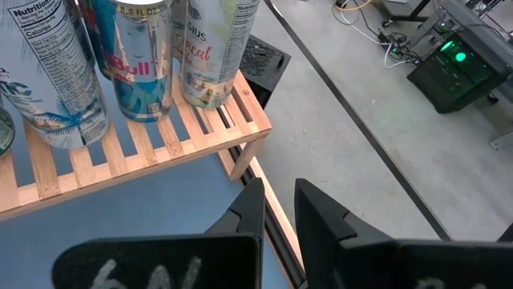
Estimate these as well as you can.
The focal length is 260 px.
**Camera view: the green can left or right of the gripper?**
left

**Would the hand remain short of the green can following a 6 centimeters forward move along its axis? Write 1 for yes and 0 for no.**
1

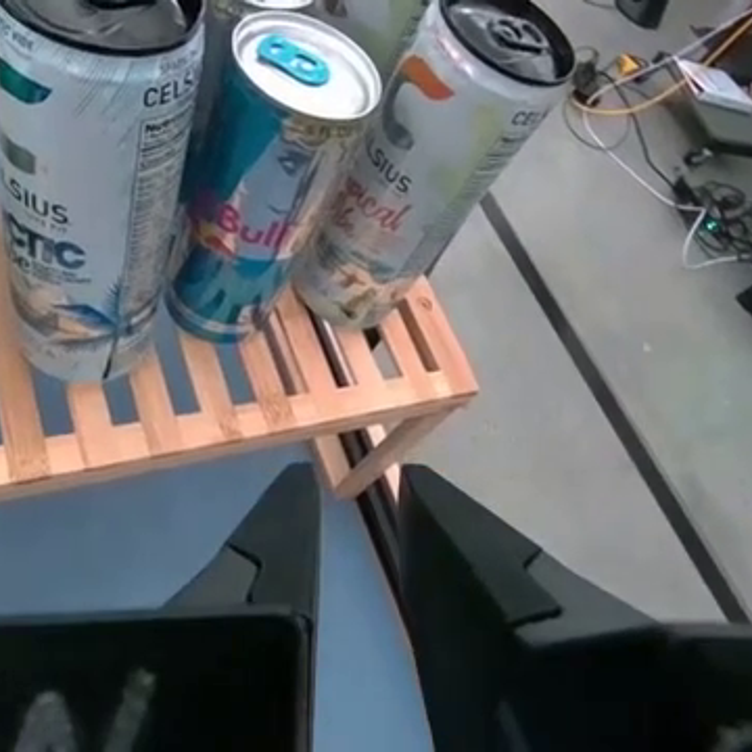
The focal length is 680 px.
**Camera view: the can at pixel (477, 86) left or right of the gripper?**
right

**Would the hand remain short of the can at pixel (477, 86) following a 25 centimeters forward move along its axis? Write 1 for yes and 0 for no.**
0

